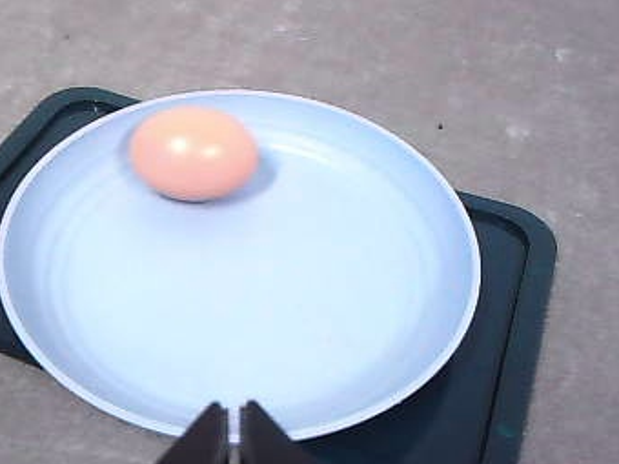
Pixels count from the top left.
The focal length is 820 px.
Prompt: Judging by the image, how wide do you think the egg is?
Response: 2in.

Prompt: Give me the depth of the egg.
Response: 14in.

Prompt: Work out how far the black tray is from the camera's viewpoint.
Response: 12in.

